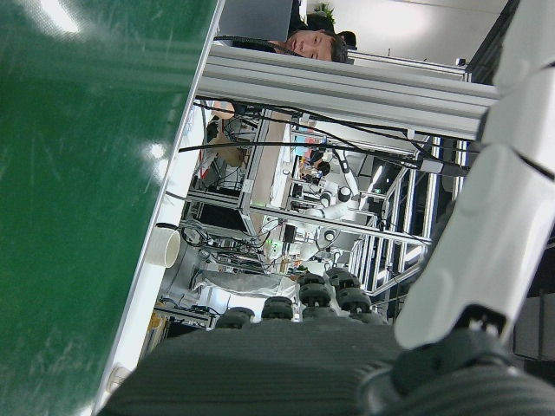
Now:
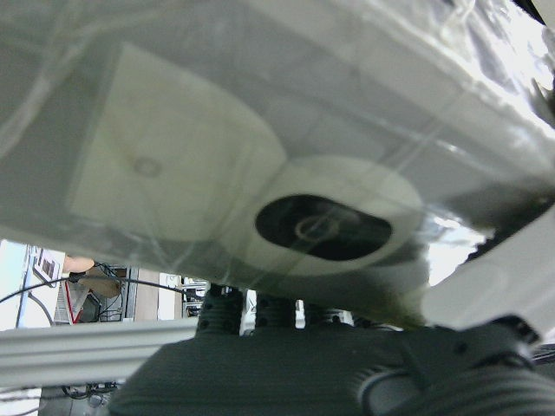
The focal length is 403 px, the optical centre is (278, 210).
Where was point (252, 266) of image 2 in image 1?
out of view
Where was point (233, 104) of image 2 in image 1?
out of view
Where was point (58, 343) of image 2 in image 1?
[260, 67]
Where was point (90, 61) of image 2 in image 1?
out of view
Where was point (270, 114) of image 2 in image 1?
out of view
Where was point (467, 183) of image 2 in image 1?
out of view
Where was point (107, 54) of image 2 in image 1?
out of view
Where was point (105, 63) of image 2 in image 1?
out of view
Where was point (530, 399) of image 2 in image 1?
on the gripper
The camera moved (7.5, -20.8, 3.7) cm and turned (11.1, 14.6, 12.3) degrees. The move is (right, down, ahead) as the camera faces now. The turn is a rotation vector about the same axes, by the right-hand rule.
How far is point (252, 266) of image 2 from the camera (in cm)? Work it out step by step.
Match in image 1: out of view, so can't triangulate
Estimated depth ~ 13.0 cm
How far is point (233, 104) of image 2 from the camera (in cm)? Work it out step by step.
Match in image 1: out of view, so can't triangulate
Estimated depth ~ 9.0 cm
